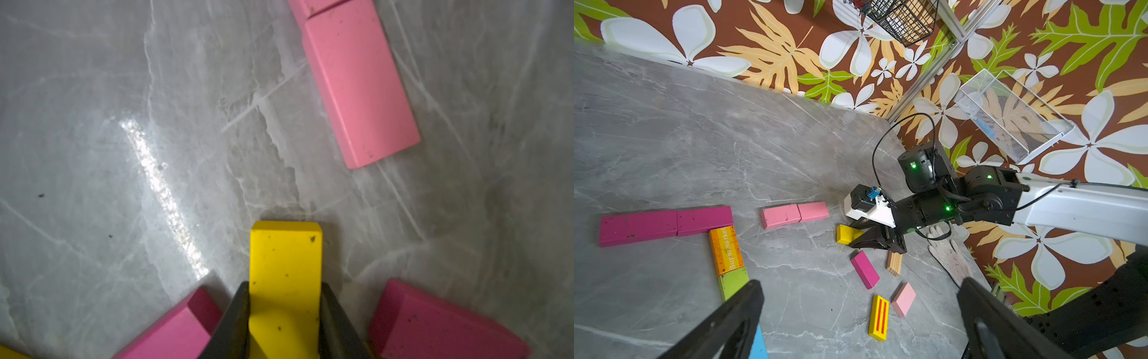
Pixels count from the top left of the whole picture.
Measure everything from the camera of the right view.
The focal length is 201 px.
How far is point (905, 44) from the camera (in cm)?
53.1
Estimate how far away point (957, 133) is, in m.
0.77
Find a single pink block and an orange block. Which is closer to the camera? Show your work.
Single pink block: pixel (903, 299), depth: about 40.2 cm
Orange block: pixel (726, 250), depth: about 26.6 cm
Compare the depths: 26.6 < 40.2
Answer: orange block
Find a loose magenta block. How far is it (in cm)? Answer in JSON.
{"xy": [865, 268], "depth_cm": 38.3}
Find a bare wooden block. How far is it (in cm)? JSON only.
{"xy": [894, 263], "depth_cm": 43.9}
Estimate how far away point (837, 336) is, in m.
0.30
